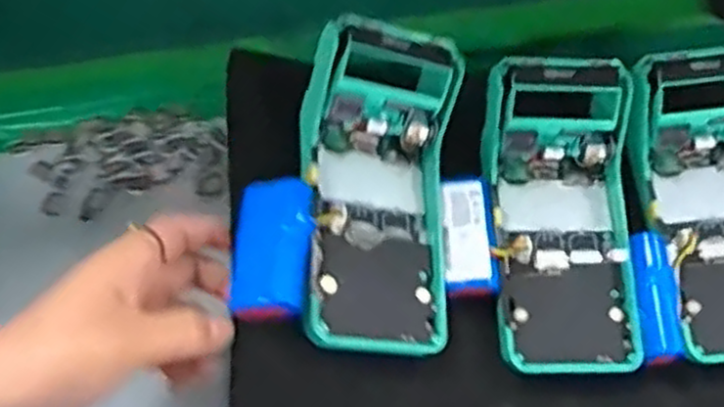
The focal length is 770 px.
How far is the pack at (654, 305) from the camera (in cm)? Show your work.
Endpoints: (649, 232), (667, 363)
Physical span ≈ 7.2 cm
Span in pixels = √((667 − 649)² + (363 − 232)²) = 132 px
Distance from the camera = focal length × physical span ÷ span in pixels = 770 × 7.2 ÷ 132 = 42.0 cm
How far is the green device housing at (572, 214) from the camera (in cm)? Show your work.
Endpoints: (554, 57), (568, 374)
Physical span ≈ 17.4 cm
Span in pixels = √((568 − 554)² + (374 − 57)²) = 317 px
Distance from the camera = focal length × physical span ÷ span in pixels = 770 × 17.4 ÷ 317 = 42.3 cm
